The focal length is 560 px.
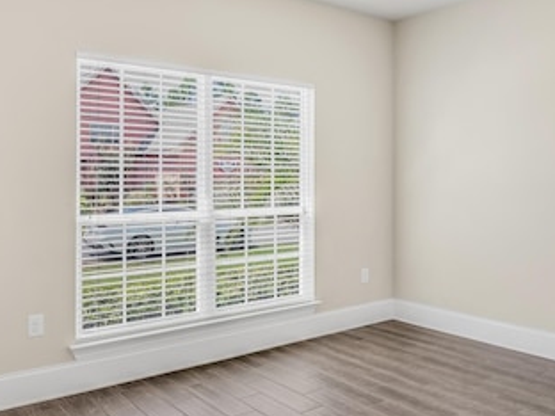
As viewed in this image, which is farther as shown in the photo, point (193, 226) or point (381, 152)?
point (381, 152)

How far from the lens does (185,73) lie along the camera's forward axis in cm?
403

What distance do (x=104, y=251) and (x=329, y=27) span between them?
2549mm

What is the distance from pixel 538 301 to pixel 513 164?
1048 millimetres

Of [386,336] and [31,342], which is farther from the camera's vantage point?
[386,336]

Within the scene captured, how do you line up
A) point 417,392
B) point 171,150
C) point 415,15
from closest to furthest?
1. point 417,392
2. point 171,150
3. point 415,15

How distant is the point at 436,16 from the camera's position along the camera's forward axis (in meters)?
4.64

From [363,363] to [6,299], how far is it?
7.35 ft

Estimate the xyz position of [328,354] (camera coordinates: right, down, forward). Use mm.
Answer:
(398, 1083, 4186)

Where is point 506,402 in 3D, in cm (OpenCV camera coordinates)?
(133, 113, 310)

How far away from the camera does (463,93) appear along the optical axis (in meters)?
4.42

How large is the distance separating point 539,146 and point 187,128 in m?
2.56

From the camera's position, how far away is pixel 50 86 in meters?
3.57

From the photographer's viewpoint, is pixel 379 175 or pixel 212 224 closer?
pixel 212 224

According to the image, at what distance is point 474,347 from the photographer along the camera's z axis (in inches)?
164

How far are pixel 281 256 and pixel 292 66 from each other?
5.05 ft

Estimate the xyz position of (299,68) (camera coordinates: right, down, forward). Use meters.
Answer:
(0.20, -1.15, 4.54)

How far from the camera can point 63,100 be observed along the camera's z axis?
3605 millimetres

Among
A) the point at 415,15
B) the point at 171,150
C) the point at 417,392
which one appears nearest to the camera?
the point at 417,392

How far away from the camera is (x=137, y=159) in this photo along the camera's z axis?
386cm

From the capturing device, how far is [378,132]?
5042 mm

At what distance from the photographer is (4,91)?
11.3 ft

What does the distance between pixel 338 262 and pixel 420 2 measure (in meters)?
2.32
